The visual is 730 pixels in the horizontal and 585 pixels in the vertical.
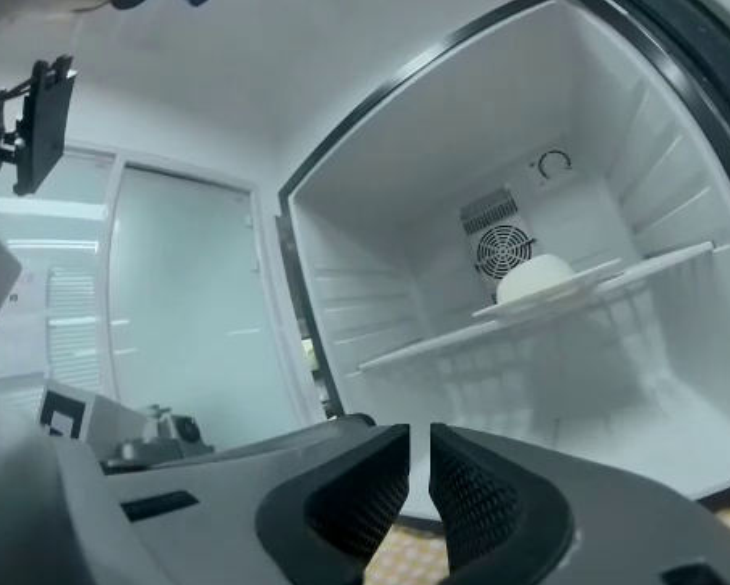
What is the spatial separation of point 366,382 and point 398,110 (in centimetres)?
30.2

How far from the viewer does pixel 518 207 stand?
0.988 feet

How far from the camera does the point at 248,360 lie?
4.291 ft

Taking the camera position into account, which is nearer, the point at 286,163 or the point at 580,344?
the point at 580,344

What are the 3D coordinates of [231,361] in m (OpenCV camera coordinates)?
(-0.719, 0.353, 1.237)

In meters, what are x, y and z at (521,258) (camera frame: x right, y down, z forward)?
(0.216, -0.051, 0.296)

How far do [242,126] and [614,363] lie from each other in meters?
2.535

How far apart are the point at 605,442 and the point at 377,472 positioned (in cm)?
26.7

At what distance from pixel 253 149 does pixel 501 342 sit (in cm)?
221.9

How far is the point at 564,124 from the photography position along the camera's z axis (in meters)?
0.224

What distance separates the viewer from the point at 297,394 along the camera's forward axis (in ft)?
4.562

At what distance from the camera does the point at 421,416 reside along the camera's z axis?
0.320 metres

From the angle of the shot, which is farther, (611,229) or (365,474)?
(611,229)

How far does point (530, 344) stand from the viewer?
0.966 feet

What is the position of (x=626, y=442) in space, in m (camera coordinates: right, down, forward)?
(0.249, 0.149, 0.128)

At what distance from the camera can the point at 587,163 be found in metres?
0.224

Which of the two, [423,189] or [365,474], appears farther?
[423,189]

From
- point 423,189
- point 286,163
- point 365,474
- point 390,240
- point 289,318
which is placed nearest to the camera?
point 365,474

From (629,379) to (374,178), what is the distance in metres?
0.442

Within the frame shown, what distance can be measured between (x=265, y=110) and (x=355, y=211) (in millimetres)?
2497

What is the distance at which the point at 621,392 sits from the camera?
19.6 centimetres

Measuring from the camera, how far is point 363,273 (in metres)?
0.355

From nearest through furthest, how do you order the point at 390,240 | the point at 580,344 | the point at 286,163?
the point at 580,344 → the point at 390,240 → the point at 286,163
